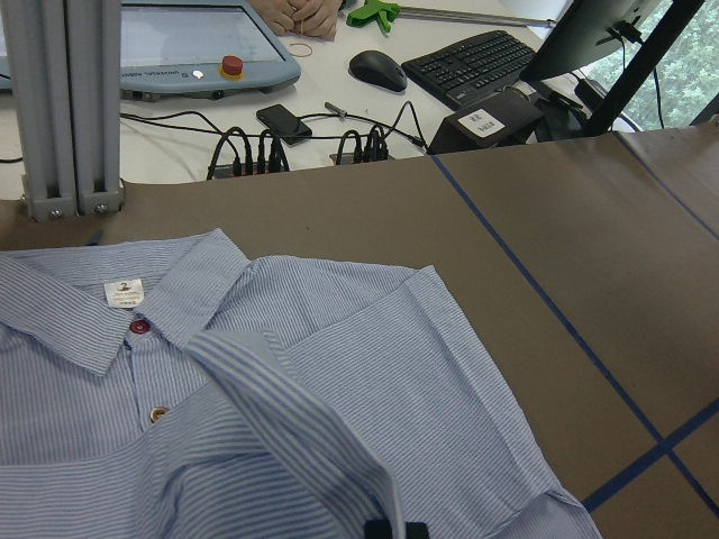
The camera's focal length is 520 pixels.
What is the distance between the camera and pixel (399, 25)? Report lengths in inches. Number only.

44

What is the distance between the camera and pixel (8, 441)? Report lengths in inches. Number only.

12

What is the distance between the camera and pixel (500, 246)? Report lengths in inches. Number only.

23

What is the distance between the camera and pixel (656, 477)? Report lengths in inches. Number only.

17

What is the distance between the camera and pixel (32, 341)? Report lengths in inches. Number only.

14

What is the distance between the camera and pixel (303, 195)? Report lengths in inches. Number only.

21

